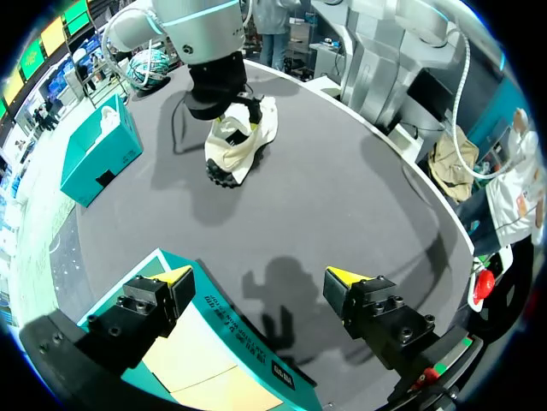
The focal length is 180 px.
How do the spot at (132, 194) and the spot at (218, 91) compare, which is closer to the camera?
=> spot at (218, 91)
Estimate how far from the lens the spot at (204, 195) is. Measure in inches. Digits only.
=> 15.4
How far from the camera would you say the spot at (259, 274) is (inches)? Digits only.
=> 12.8
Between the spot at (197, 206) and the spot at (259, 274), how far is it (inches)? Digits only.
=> 7.7
